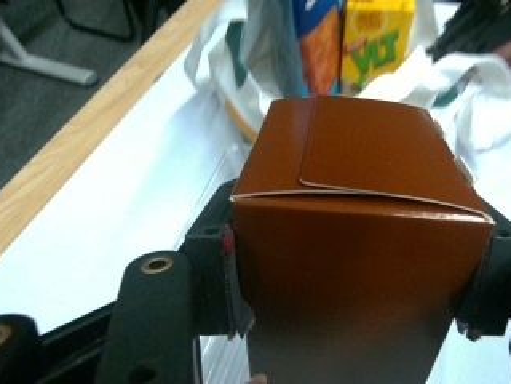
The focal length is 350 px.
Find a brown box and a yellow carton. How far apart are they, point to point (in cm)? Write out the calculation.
Brown box: pixel (363, 223), depth ≈ 7.2 cm
Yellow carton: pixel (377, 20), depth ≈ 32.8 cm
Gap in the image plane ≈ 17.8 cm
Depth gap = 32.8 - 7.2 = 25.6 cm
Total distance = sqrt(gap in the image plane^2 + depth gap^2) = sqrt(17.8^2 + 25.6^2) = 31.2 cm
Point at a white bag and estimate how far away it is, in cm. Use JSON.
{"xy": [233, 63], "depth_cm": 30.0}
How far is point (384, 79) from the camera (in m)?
0.306
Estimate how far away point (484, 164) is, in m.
0.349
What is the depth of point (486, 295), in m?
0.079
